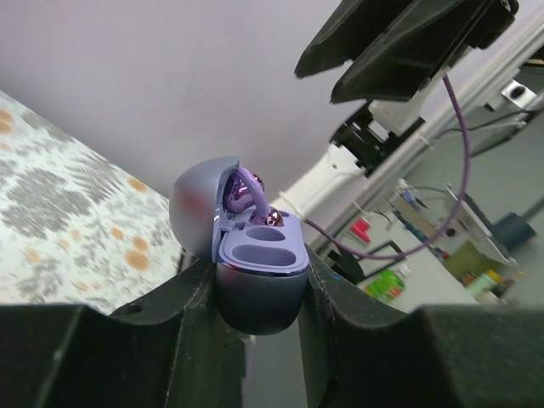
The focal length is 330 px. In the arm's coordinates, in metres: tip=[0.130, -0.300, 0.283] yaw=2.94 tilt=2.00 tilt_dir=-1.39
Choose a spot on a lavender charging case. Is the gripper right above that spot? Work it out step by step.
Lavender charging case: at (261, 261)
Where the gripper would land: below the image
Gap right in the image ~ -0.012 m
Gap up in the image ~ -0.048 m, ignoring height (the point only appears above the landing spot because of the viewpoint)
Image right, in the arm's axes = (cos(yaw), sin(yaw)) = (cos(2.94), sin(2.94)) = (-0.980, 0.200)
Image up, in the arm's axes = (-sin(yaw), cos(yaw)) = (-0.200, -0.980)
Move = gap right * image right + gap up * image up = -0.012 * (-0.980, 0.200) + (-0.048) * (-0.200, -0.980) = (0.021, 0.045) m
Goal = tip + move = (0.130, -0.300) + (0.021, 0.045) = (0.151, -0.255) m
Distance to move = sqrt(0.021**2 + 0.045**2) = 0.050 m
Lined up (within 0.02 m)? 0.050 >= 0.02, so no
